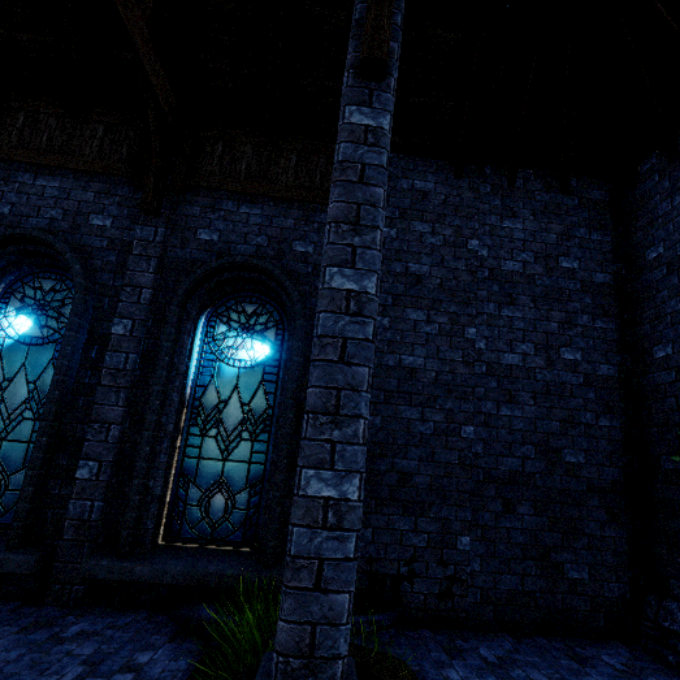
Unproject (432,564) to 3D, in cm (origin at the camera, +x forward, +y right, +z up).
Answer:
(528, 124, -300)

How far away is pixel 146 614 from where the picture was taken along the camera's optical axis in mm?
4924

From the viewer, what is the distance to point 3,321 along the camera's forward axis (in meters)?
6.46

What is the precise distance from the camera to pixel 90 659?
3774mm

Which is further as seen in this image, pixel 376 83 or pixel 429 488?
pixel 429 488

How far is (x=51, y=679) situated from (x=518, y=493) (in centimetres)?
540

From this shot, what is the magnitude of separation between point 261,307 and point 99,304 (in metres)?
2.24

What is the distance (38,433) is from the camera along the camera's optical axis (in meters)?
5.36

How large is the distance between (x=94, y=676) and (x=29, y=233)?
5517 millimetres

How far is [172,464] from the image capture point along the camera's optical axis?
5.85 metres

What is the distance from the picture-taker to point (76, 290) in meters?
5.93

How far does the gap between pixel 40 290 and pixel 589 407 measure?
27.7 ft

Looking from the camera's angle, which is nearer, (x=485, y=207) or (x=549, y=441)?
(x=549, y=441)

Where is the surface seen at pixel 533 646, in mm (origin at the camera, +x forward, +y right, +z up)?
(4693, 2372, -3751)

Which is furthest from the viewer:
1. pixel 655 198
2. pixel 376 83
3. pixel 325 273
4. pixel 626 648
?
pixel 655 198

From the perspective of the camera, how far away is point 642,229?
252 inches

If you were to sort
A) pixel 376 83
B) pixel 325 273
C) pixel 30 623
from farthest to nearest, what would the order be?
pixel 30 623, pixel 376 83, pixel 325 273

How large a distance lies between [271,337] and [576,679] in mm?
5617

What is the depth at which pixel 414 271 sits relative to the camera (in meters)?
6.52

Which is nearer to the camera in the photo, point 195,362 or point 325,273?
point 325,273

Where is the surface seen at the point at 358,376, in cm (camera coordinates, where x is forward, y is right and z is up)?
(315, 15, -29)

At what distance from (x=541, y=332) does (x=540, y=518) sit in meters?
2.75

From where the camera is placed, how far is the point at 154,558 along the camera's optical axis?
506 cm
